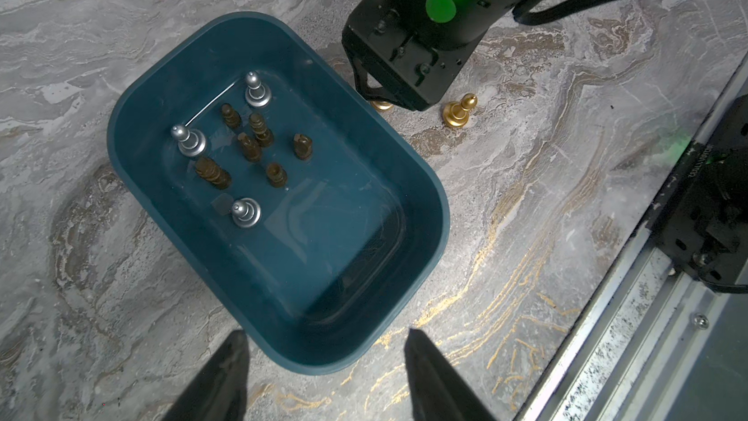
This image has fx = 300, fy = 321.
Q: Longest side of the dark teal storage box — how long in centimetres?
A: The actual length of the dark teal storage box is close to 24.1 centimetres.
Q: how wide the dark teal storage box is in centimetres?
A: The span of the dark teal storage box from edge to edge is 16.1 centimetres.
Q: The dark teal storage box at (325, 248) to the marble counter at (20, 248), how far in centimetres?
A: The actual distance between the dark teal storage box and the marble counter is close to 25.7 centimetres.
